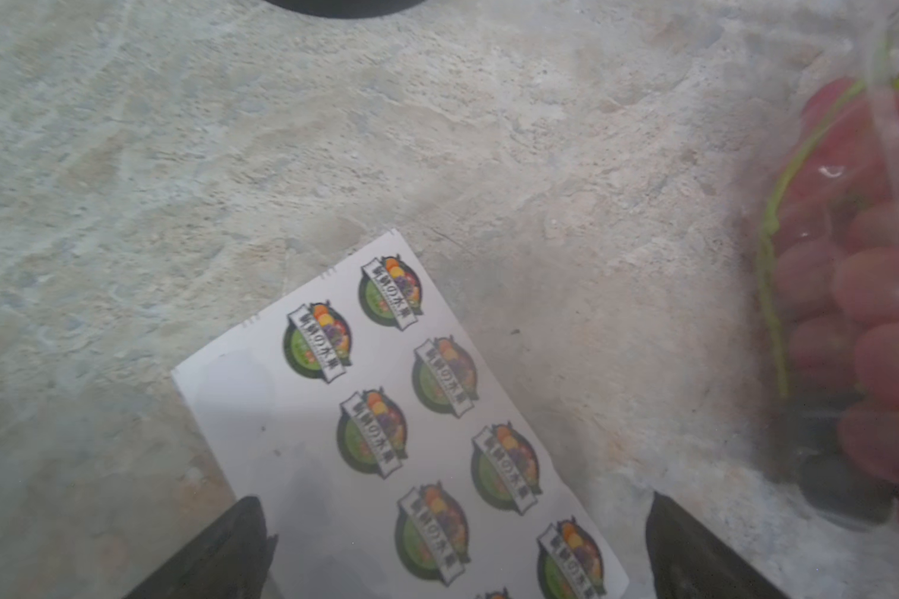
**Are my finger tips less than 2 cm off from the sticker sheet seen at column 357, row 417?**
no

